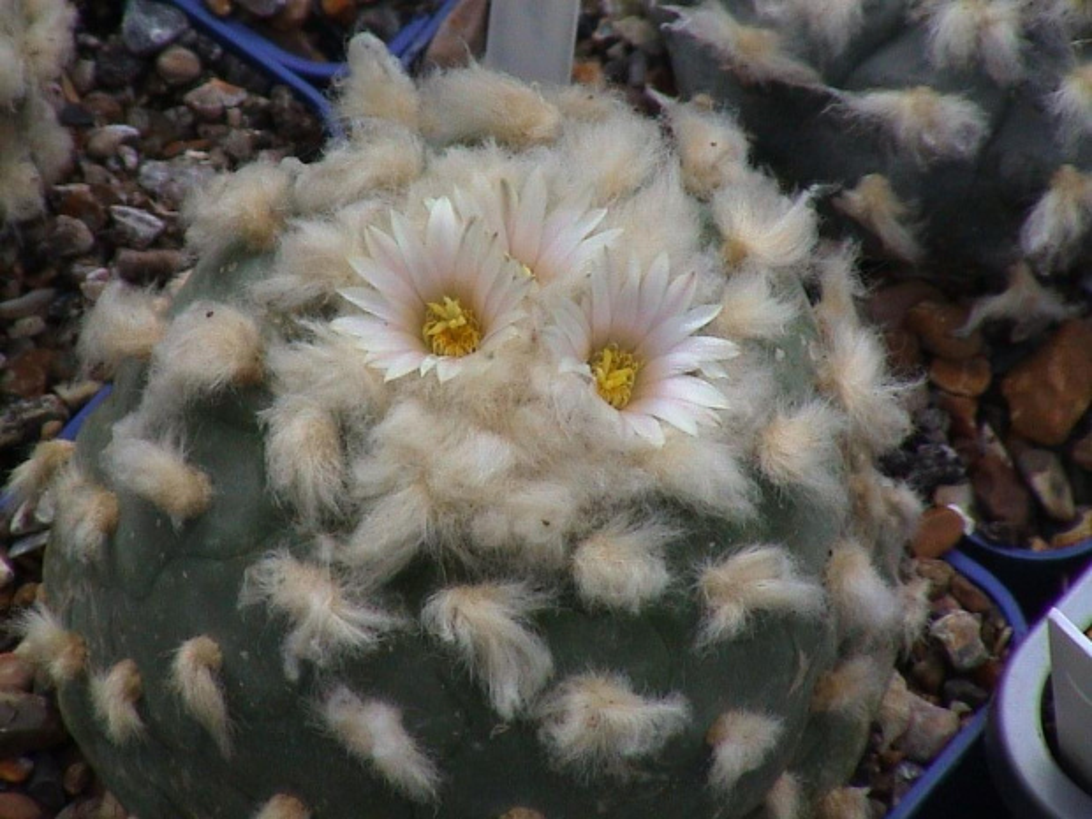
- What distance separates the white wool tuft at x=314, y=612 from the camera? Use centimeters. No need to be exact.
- It's 24 cm away.
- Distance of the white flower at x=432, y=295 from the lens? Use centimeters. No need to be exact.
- Maybe 25 cm.
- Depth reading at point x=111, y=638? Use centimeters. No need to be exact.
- Somewhere near 27 cm.
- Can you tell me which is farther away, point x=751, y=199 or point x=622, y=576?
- My answer is point x=751, y=199.
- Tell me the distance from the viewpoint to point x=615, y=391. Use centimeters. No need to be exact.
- Roughly 25 cm.
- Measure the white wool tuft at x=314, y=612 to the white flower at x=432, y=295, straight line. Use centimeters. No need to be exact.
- Approximately 4 cm.
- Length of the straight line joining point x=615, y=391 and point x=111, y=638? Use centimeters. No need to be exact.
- Looks like 7 cm.
